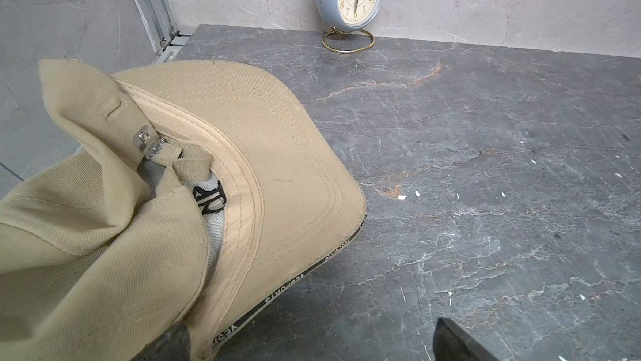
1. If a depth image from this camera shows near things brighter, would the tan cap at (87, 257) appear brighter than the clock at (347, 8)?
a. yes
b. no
a
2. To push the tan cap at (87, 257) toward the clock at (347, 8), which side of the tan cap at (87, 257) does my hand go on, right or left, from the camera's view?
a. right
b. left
b
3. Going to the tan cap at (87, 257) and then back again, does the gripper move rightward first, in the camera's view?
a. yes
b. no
b
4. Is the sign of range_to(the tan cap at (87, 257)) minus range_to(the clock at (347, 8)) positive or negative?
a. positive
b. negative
b
